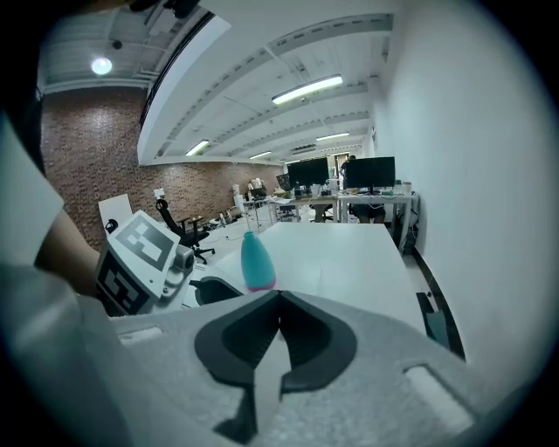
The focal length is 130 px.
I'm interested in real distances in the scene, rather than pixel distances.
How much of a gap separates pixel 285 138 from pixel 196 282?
5488 millimetres

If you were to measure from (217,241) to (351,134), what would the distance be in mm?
5717

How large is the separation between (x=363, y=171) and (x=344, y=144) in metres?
4.106

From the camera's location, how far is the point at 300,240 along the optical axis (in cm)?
55.4

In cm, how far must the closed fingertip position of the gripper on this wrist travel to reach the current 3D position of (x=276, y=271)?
28.6

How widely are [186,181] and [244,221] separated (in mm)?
2518

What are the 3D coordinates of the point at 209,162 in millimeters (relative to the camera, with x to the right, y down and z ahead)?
(-2803, -2417, 4529)

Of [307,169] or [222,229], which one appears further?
[222,229]

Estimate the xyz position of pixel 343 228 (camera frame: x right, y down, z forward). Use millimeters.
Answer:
(303, 18, 605)

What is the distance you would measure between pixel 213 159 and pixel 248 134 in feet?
5.923

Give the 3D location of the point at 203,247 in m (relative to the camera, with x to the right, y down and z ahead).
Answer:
(-1.619, 0.477, 2.502)

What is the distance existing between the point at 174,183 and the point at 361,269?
506.3 cm

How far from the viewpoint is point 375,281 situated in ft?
0.866

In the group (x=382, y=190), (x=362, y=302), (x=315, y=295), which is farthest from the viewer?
(x=382, y=190)

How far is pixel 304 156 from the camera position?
5020 mm

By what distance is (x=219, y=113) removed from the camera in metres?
2.314

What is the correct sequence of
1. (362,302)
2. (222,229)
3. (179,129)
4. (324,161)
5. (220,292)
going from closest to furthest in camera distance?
(220,292) < (362,302) < (324,161) < (179,129) < (222,229)

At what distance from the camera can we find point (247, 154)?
5.298 metres

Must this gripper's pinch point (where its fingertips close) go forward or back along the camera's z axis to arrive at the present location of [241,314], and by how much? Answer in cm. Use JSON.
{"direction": "back", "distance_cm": 3.8}

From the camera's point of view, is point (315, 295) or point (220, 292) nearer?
point (220, 292)

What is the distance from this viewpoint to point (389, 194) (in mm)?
1250

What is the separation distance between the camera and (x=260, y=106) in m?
2.427

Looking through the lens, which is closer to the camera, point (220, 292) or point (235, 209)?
point (220, 292)

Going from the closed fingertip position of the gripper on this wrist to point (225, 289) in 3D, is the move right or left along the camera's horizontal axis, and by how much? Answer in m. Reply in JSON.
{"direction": "left", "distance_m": 0.078}

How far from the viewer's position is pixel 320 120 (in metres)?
3.458

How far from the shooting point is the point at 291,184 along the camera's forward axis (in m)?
1.984

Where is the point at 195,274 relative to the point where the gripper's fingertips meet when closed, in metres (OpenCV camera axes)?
(-0.110, 0.015, 0.050)
